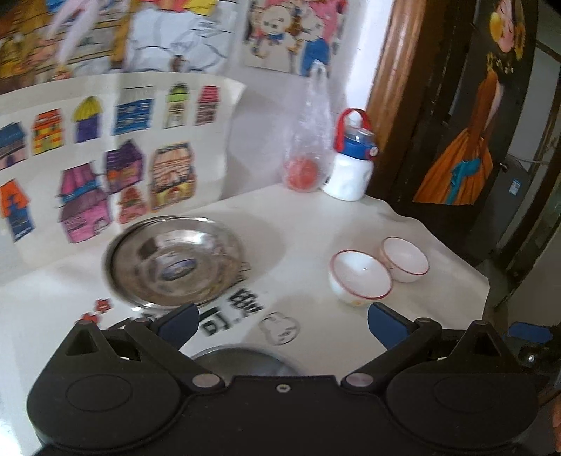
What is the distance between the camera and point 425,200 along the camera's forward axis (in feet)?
2.913

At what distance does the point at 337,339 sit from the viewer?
0.278 m

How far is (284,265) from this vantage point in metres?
0.359

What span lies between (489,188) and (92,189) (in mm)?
1574

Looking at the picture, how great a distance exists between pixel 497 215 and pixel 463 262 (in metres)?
1.487

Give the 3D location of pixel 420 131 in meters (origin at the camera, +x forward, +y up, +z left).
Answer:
(0.665, 0.331, -0.414)

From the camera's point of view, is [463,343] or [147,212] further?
[147,212]

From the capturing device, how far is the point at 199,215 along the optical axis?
0.408 metres

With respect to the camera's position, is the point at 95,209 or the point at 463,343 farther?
the point at 95,209

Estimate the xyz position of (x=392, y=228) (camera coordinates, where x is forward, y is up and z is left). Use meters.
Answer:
(0.495, 0.025, -0.219)

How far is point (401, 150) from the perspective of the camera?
26.69 inches

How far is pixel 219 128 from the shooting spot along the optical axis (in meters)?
0.377

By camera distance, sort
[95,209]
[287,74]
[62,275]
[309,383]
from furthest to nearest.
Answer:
1. [287,74]
2. [95,209]
3. [62,275]
4. [309,383]

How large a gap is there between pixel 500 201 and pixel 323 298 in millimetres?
1770

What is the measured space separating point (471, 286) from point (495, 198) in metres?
1.419

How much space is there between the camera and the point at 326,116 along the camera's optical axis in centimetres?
43.5

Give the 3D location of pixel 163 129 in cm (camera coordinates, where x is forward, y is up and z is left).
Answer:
(30.6, 15.1, 16.2)

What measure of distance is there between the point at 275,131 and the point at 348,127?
15.2cm

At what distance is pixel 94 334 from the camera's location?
6.9cm

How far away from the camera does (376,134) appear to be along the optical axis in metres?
0.553

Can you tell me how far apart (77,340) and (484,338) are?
0.473 feet

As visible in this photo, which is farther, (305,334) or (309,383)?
(305,334)

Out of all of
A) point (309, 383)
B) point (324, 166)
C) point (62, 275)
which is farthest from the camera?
point (324, 166)
